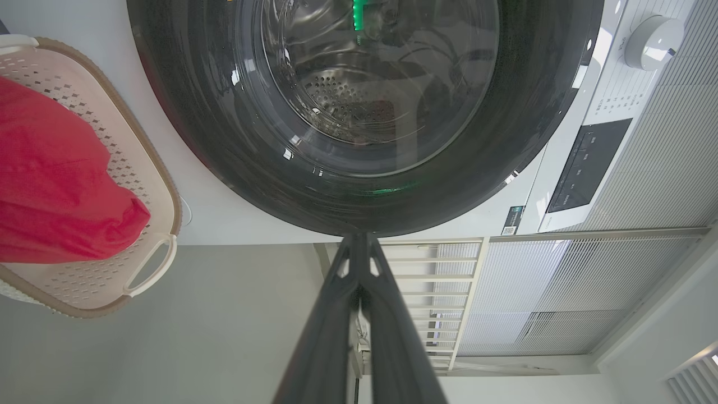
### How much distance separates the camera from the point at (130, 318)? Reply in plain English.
Approximately 50.5 cm.

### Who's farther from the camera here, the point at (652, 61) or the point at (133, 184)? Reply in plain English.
The point at (133, 184) is deeper.

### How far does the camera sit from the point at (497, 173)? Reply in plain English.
35.5 cm.

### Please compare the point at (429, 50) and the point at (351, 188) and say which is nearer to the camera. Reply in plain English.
Going with the point at (429, 50).

